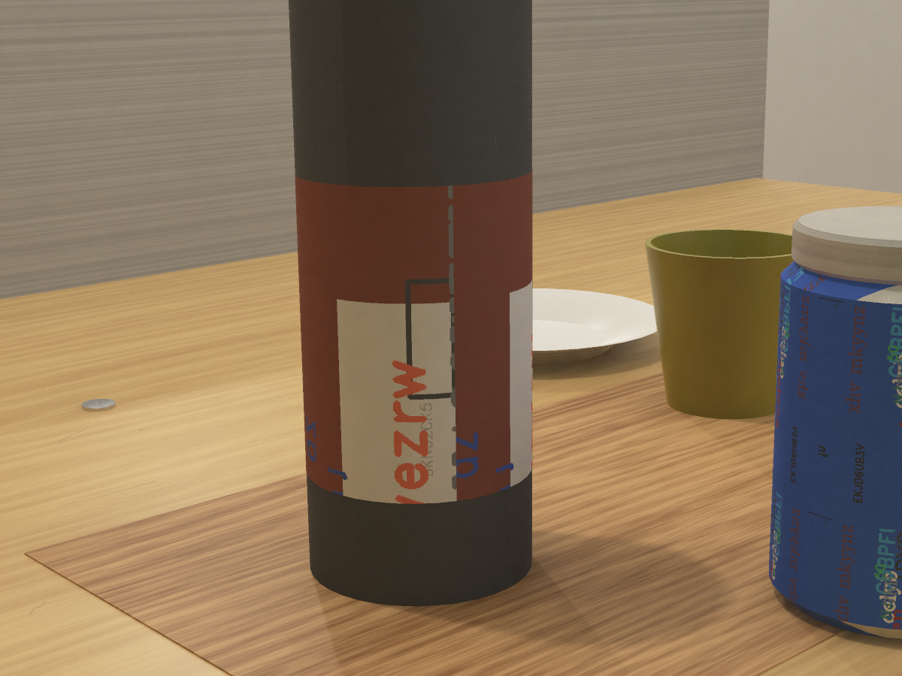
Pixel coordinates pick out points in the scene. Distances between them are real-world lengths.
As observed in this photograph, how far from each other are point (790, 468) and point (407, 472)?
0.136 meters

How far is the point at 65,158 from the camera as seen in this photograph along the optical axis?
1.102 meters

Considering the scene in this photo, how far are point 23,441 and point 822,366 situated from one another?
0.425 m

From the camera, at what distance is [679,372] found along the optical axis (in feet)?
2.538

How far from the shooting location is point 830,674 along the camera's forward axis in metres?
0.490

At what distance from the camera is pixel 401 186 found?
0.508 m

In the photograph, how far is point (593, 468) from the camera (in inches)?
27.35

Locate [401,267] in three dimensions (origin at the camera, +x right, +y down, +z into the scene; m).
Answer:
(-0.017, -0.025, 0.515)

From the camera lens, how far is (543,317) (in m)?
0.982

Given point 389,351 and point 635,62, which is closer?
point 389,351

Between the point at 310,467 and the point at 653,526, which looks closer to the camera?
the point at 310,467

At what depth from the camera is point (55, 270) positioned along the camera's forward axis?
1112 millimetres

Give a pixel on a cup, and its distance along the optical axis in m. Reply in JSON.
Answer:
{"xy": [718, 318], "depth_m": 0.749}

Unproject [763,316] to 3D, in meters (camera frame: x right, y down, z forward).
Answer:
(0.158, -0.011, 0.748)

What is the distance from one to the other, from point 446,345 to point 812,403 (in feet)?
0.420

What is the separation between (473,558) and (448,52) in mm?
184

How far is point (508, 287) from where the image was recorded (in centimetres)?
53.3
